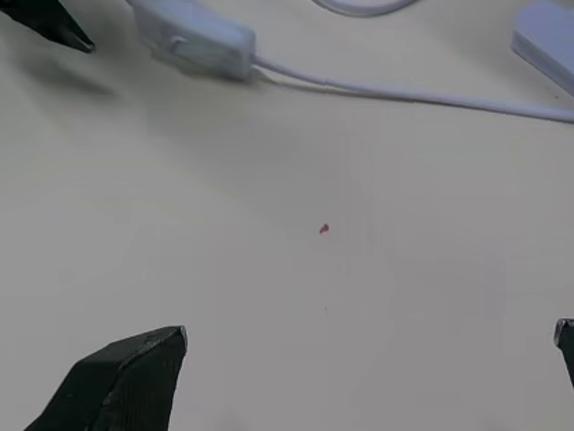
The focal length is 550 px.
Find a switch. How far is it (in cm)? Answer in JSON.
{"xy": [202, 43], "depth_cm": 25.7}
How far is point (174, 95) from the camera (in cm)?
26.6
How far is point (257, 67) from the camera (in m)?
0.276
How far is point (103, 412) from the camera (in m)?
0.067
